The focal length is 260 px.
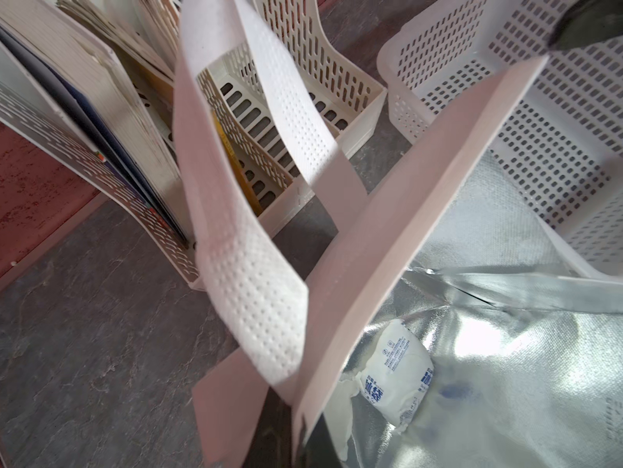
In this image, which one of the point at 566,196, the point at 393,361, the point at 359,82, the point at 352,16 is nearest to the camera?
the point at 393,361

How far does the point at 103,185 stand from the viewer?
0.255m

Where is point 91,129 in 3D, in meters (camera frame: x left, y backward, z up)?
(0.152, -0.169, 0.068)

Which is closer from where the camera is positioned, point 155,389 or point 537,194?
point 155,389

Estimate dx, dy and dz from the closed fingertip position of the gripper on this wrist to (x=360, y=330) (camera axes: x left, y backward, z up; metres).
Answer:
(-0.021, 0.022, 0.025)

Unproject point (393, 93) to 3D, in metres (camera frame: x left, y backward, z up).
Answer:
(-0.102, -0.339, 0.165)

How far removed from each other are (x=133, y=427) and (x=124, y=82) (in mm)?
372

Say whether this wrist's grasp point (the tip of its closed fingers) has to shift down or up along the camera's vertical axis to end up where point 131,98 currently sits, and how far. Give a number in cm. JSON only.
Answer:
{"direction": "up", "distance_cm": 14.0}

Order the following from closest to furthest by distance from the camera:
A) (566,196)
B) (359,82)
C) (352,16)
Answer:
1. (359,82)
2. (566,196)
3. (352,16)

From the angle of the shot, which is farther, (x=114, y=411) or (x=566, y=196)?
(x=566, y=196)

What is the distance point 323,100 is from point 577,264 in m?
0.363

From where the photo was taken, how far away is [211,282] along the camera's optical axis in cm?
7.2

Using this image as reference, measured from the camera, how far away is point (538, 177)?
39.7cm

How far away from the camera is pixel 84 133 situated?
167 mm

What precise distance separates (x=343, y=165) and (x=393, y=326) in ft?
0.828

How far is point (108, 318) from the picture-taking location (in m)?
0.348

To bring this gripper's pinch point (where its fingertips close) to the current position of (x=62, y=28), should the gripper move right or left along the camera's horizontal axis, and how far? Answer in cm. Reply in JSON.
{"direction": "left", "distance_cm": 15.7}

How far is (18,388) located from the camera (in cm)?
32.4

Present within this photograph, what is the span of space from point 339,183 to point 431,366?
28.7 cm

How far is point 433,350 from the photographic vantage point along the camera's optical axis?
331mm

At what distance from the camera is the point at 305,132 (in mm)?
108

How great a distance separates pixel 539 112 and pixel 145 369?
26.03 inches

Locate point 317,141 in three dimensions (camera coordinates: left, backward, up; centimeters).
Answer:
(-0.2, -11.2, 3.7)

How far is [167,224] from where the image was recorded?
29.7cm

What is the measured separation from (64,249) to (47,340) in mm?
123

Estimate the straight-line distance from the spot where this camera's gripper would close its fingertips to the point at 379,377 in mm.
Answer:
254

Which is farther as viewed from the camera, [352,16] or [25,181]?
[352,16]
